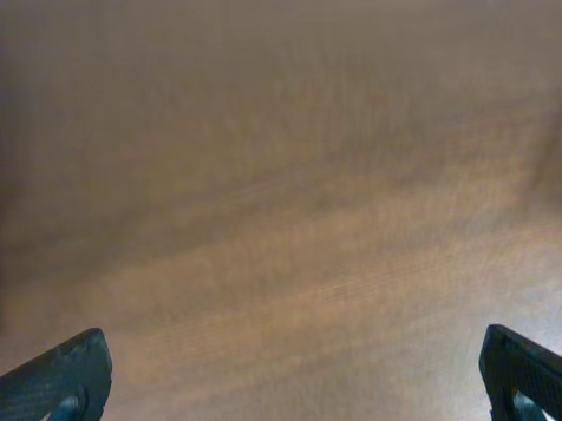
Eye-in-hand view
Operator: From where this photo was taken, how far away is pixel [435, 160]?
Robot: 303 mm
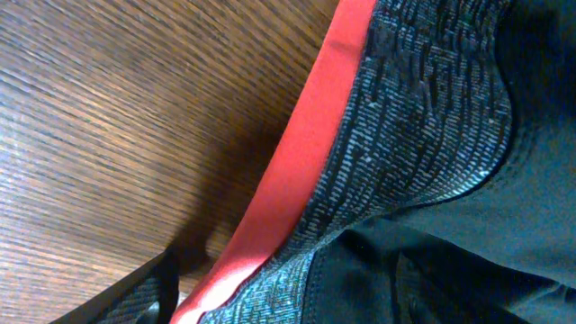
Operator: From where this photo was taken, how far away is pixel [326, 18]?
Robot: 76 mm
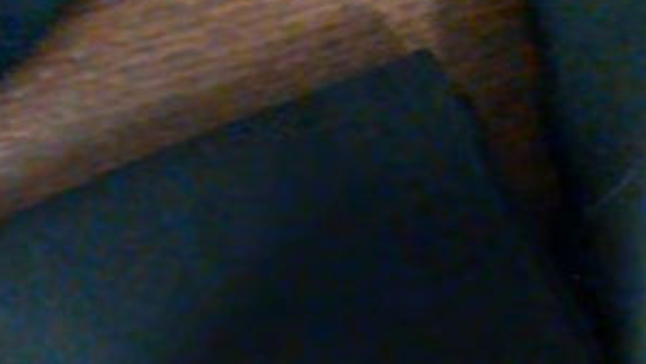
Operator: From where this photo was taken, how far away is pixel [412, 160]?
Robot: 90 mm
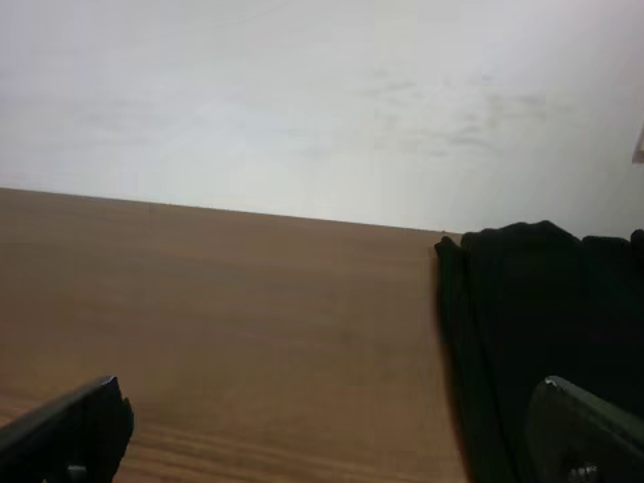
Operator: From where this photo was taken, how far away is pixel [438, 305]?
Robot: 457 mm
